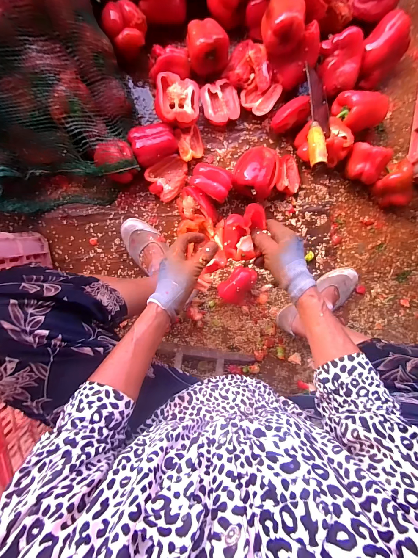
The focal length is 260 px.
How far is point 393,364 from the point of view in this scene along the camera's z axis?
456 mm

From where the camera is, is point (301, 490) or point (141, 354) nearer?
point (301, 490)

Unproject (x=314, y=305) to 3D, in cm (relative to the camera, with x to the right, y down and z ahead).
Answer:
(15.7, 3.9, 39.4)

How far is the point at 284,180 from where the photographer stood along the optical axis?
0.633 meters

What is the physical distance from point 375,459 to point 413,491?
0.167ft

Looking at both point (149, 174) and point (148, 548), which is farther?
point (149, 174)

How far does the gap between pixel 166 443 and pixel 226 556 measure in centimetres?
12.0

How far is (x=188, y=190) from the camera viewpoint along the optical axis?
587mm

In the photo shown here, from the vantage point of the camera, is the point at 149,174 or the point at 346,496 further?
the point at 149,174

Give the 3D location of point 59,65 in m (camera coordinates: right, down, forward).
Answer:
(-0.268, -0.384, 0.475)

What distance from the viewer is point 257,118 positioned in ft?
2.078

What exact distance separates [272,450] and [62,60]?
681mm

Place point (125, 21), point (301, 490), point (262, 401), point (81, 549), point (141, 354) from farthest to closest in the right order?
point (125, 21)
point (262, 401)
point (141, 354)
point (301, 490)
point (81, 549)

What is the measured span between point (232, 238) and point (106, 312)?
0.229 metres

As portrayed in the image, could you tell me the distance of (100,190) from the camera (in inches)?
25.22

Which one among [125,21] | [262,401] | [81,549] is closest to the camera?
[81,549]

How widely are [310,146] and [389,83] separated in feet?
1.181

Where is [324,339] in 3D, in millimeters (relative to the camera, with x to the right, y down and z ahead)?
(168, 88, 384)

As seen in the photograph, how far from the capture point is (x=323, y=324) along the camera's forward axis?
1.270 ft

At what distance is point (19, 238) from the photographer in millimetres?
556

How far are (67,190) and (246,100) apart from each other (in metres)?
0.478

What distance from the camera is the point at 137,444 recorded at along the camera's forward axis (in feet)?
0.968

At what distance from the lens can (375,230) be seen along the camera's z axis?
2.301ft
